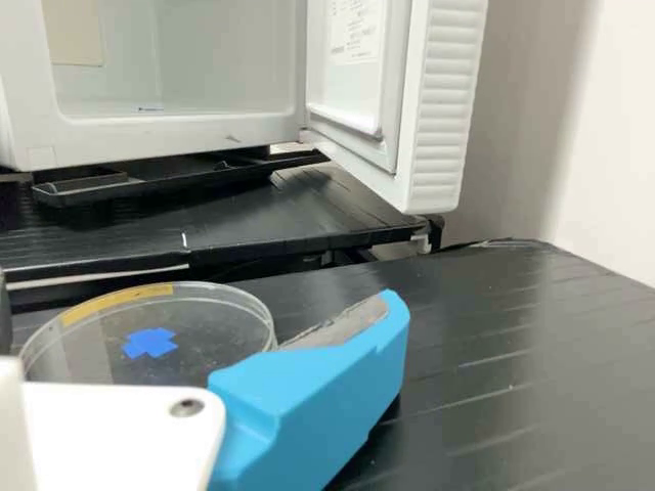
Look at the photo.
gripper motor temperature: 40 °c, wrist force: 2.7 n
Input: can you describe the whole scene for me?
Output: a small white appliance, like a mini fridge, stands with its door open on a black surface near a pale wall. in front of it is a clear round dish marked with blue and yellow tape. a blue gripper finger with a grey pad and a white part show in the foreground.
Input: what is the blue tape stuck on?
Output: it's on the clear round dish.
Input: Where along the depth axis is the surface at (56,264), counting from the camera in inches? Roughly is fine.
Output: 11 in.
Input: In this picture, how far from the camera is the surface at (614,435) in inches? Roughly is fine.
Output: 6 in.
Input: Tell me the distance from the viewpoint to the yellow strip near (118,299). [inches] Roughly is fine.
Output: 8 in.
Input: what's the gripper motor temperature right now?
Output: 40 °c
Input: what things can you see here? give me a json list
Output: ["white appliance with open door", "clear round dish", "blue tape", "yellow tape", "blue gripper finger", "white gripper part", "black tabletop", "black tray", "wall"]
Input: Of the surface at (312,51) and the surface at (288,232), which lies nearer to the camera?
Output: The surface at (288,232).
